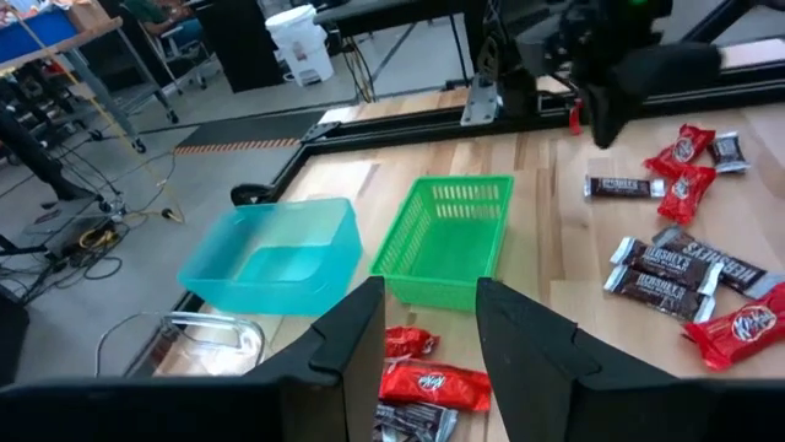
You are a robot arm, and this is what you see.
- The gripper tips — how far from the teal bin @ (271, 264)? Use a full sentence.
- From the fingertips, the distance to the teal bin @ (271, 264) comes to 43.6 cm.
- Would lining up on the green basket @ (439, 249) mean heading right?
- yes
- Would the gripper still be short of the green basket after advancing 60 cm in the direction it points?
- no
